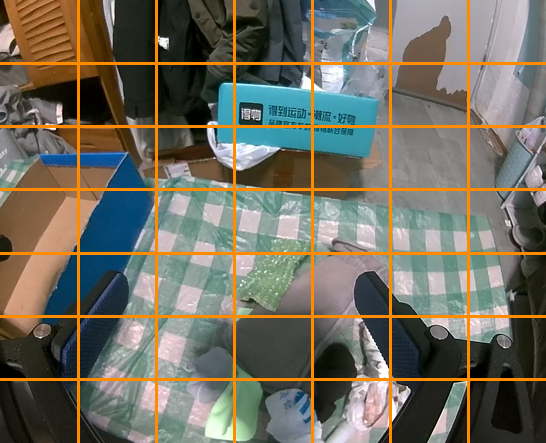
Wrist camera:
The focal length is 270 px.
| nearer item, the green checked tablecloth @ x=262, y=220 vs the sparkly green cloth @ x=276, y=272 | The sparkly green cloth. |
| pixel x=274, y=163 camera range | 63 centimetres. |
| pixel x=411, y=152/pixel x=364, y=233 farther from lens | Pixel x=411, y=152. |
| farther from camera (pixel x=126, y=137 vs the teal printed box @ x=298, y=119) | Pixel x=126, y=137. |
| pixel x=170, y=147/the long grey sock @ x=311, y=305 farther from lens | Pixel x=170, y=147. |
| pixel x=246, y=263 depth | 37 centimetres. |
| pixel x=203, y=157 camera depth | 84 centimetres. |
